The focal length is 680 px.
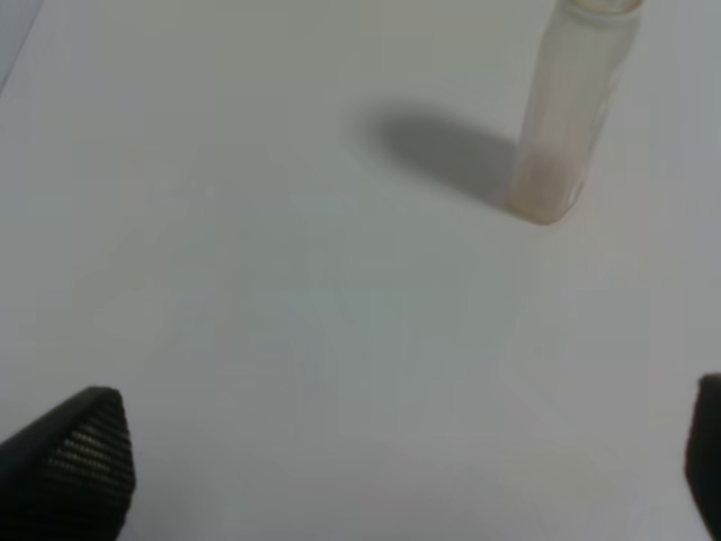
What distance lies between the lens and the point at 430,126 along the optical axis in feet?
1.49

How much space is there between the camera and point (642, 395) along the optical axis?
12.90 inches

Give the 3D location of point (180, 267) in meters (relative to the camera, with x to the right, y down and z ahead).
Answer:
(-0.100, 0.001, 0.383)

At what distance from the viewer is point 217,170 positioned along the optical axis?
1.419ft

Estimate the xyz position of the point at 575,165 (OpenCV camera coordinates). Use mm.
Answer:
(116, -54, 369)

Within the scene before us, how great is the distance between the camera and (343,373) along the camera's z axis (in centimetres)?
33.8

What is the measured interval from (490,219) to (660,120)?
148 mm

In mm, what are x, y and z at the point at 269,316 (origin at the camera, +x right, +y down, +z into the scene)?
(-47, 26, 361)

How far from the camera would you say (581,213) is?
1.323 ft

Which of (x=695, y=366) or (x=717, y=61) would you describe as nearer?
(x=695, y=366)

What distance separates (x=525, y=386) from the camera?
33.2 cm

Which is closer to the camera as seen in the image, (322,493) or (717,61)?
(322,493)

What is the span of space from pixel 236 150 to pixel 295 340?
15.4 centimetres

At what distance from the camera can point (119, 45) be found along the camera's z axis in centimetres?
52.1

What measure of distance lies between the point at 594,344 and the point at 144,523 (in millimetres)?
226

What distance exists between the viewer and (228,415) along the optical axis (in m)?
0.32

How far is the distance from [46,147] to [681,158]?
0.40 meters

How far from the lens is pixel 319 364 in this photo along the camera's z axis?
341 mm

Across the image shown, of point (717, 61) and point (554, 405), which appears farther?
point (717, 61)

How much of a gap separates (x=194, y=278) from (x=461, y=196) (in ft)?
0.54

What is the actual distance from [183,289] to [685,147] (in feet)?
1.05
